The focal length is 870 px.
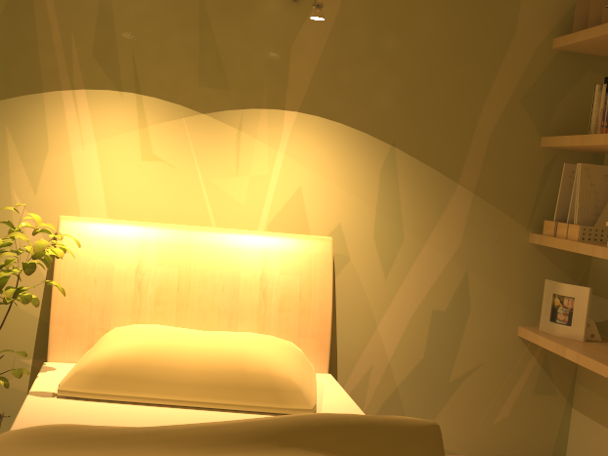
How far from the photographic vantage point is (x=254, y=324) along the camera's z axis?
10.6 feet

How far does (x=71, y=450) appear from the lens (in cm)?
206

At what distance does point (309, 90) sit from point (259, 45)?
0.25 m

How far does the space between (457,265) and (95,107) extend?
1548 millimetres

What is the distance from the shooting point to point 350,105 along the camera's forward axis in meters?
3.43

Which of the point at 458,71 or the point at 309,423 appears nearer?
the point at 309,423

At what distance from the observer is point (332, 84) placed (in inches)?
134

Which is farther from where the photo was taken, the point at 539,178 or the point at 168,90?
the point at 539,178

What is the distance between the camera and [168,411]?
2.60 m

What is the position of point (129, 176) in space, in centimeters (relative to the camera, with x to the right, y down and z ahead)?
(-65, -19, 330)

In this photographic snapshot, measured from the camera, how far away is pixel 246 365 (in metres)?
2.72

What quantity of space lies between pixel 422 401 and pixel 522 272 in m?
0.69

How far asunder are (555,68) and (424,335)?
1226 mm

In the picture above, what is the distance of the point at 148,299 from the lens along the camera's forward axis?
3.18 m

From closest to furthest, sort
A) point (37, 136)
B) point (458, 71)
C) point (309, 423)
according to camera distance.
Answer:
1. point (309, 423)
2. point (37, 136)
3. point (458, 71)

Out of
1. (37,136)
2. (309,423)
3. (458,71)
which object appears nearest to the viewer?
(309,423)

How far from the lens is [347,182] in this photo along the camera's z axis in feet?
11.3

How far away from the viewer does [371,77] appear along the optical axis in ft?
11.3

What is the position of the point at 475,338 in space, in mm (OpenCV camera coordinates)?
(723, 465, 3598)

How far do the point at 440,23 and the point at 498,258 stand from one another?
980 mm

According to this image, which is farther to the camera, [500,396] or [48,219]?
[500,396]

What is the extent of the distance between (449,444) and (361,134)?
1.36m

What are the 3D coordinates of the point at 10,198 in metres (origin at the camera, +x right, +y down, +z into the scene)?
(-1.07, -0.10, 3.24)
